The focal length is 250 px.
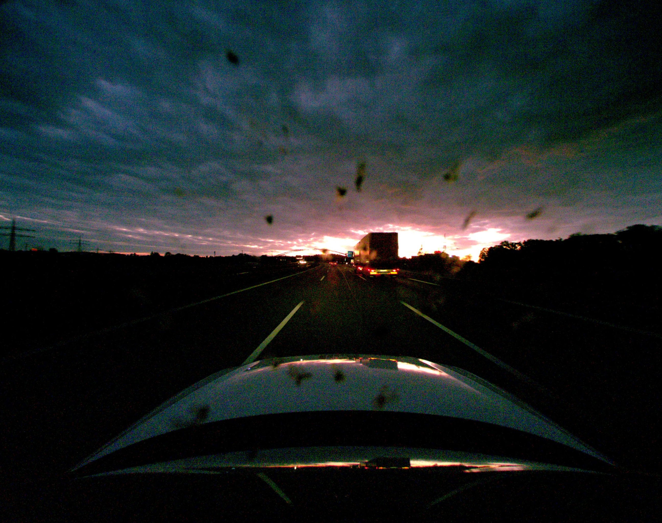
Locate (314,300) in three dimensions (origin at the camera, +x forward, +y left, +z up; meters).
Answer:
(9.78, 0.85, -1.56)

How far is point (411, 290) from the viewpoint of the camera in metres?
12.2

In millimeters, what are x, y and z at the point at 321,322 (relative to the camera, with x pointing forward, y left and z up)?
(6095, 349, -1522)

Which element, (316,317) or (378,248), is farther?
(378,248)

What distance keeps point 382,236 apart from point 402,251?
2.00m

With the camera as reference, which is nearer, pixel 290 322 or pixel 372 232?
pixel 290 322

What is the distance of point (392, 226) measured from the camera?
2011 cm

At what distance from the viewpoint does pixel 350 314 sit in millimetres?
6981

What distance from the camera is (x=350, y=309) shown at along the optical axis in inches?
302

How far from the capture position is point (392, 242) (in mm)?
20120

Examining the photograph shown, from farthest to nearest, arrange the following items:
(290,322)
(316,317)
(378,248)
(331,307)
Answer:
(378,248), (331,307), (316,317), (290,322)

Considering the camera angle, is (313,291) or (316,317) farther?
(313,291)

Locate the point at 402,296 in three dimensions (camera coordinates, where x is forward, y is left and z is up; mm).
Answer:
(10328, -2792, -1486)

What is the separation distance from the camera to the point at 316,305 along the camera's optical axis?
343 inches

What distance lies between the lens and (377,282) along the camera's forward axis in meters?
17.6

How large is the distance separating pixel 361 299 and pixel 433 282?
28.5ft

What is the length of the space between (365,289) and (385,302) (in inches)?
166

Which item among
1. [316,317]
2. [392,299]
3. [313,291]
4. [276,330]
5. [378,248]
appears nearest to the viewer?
[276,330]

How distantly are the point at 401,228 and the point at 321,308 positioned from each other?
1412 centimetres

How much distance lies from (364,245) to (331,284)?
29.1ft

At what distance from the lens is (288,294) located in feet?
37.5

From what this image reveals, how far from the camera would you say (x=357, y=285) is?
15.5m

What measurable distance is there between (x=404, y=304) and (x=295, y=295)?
4.85m
